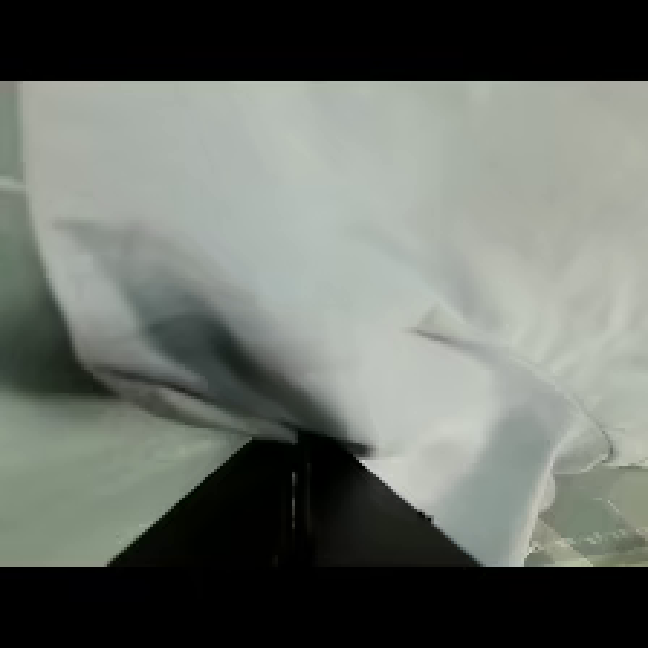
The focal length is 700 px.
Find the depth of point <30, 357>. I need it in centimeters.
Approximately 12.8 centimeters
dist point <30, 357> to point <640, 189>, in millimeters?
Approximately 155 millimeters
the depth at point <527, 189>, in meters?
Approximately 0.162 meters
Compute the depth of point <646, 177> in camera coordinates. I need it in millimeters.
Approximately 180 millimeters
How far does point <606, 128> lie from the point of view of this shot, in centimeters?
Approximately 16.1 centimeters
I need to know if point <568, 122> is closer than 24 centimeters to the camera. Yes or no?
Yes
